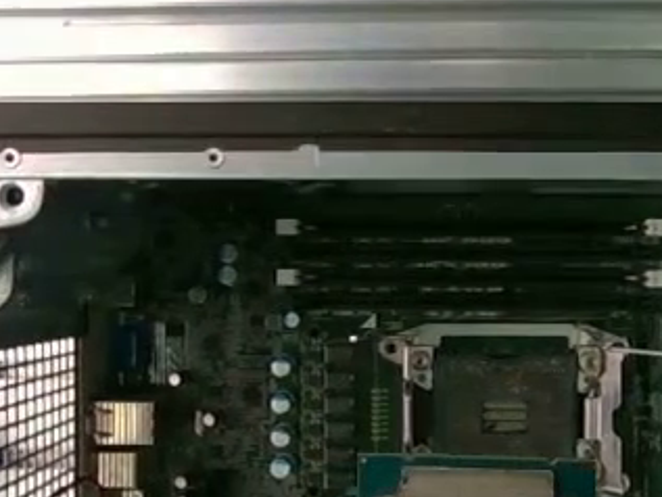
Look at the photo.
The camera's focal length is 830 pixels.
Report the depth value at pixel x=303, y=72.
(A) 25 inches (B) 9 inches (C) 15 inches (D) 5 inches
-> (C) 15 inches
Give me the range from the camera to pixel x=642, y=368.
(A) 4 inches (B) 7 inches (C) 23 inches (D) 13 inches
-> (D) 13 inches
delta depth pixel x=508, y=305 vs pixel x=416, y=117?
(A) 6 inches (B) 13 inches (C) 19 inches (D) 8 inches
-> (A) 6 inches
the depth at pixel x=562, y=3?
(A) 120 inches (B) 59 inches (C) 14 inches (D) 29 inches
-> (C) 14 inches
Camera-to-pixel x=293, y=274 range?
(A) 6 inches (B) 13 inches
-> (B) 13 inches
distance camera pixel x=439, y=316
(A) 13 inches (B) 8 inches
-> (A) 13 inches
